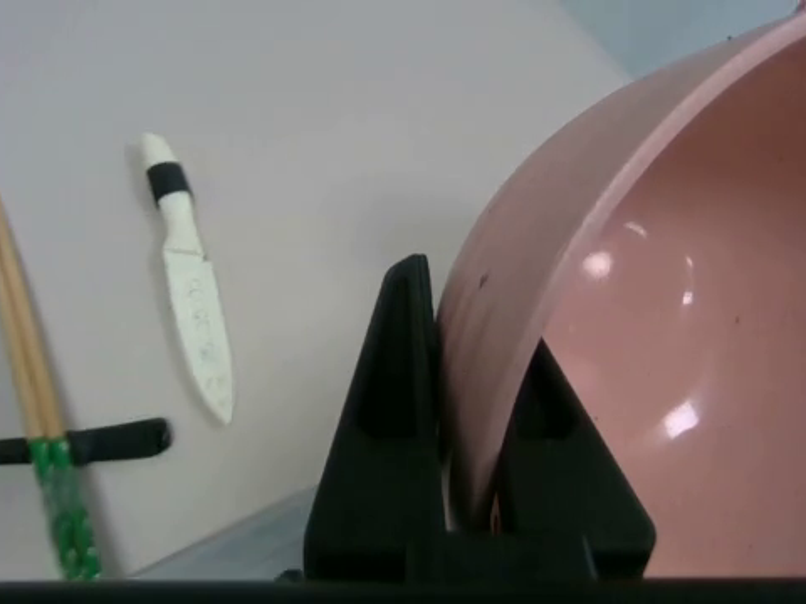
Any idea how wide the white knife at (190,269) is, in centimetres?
I'd say 2.6 centimetres.

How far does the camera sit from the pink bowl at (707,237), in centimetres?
That's 15.0 centimetres.

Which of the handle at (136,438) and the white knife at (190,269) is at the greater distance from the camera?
The white knife sits farther back.

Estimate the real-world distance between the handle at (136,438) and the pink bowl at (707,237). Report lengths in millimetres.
262 millimetres

